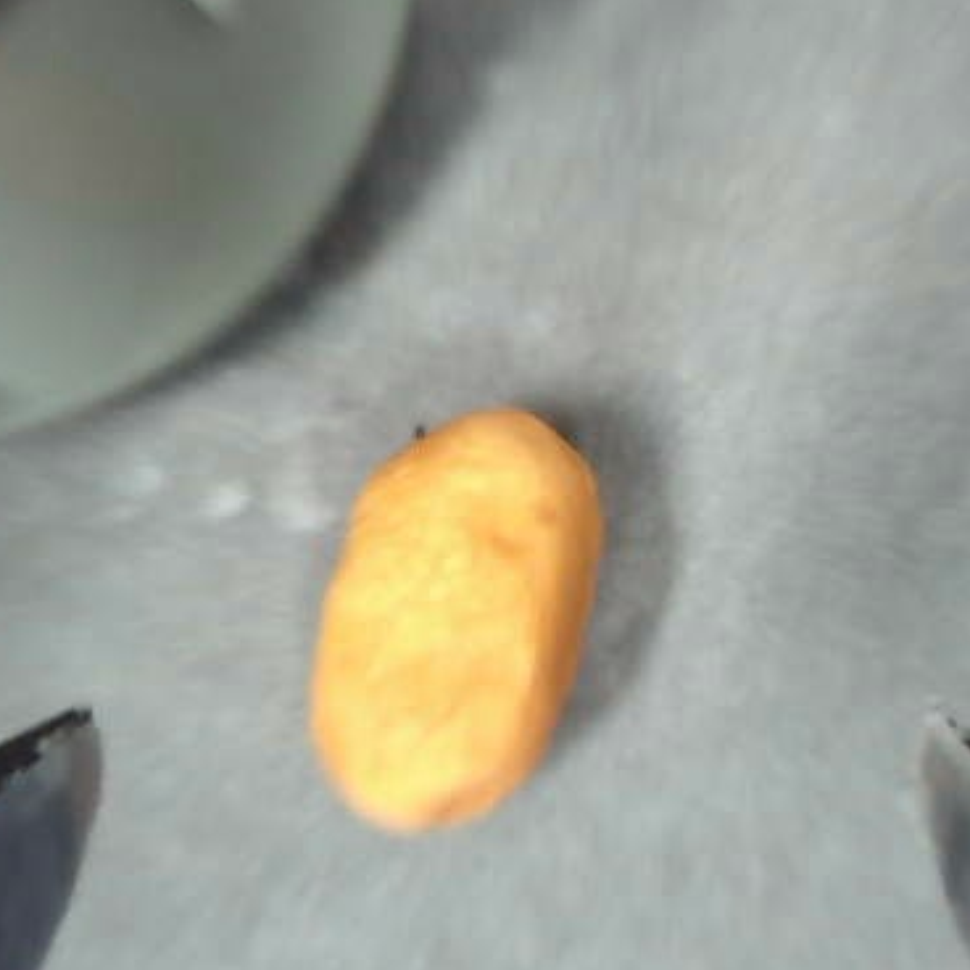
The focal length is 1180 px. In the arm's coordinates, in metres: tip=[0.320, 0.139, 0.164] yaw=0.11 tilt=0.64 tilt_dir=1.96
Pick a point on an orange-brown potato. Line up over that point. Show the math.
Orange-brown potato: at (465, 583)
Where the gripper would land: (657, 773)
Offset right in the image ≈ -0.033 m
Offset up in the image ≈ 0.036 m
Image right, in the arm's axes = (cos(yaw), sin(yaw)) = (cos(0.11), sin(0.11)) = (0.994, 0.110)
Image up, in the arm's axes = (-sin(yaw), cos(yaw)) = (-0.110, 0.994)
Move = offset right * image right + offset up * image up = -0.033 * (0.994, 0.110) + 0.036 * (-0.110, 0.994) = (-0.037, 0.032) m
Goal = tip + move = (0.320, 0.139) + (-0.037, 0.032) = (0.283, 0.171) m
Distance to move = sqrt((-0.037)^2 + 0.032^2) = 0.049 m
Lined up already (within 0.02 m)? 0.049 >= 0.02, so no
